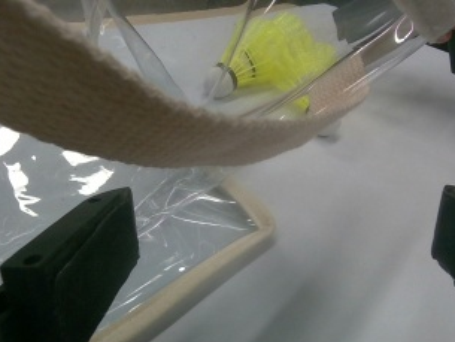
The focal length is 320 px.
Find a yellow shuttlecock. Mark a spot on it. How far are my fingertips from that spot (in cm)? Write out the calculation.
Where the fingertips would meet: pixel (281, 197), depth ≈ 11.2 cm
Yellow shuttlecock: pixel (279, 56), depth ≈ 29.5 cm
Ahead = object depth − fingertip depth = 29.5 − 11.2 = 18.3 cm
Right of the fingertips ≈ 1.6 cm
Down from the fingertips ≈ -11.9 cm
Straight-line distance = √(ahead² + right² + down²) = √(18.3² + 1.6² + (-11.9)²) = 21.9 cm
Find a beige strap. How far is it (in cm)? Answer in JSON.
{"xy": [23, 73], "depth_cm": 4.3}
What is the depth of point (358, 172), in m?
0.24
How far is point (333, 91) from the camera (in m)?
0.13
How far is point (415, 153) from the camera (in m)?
0.28
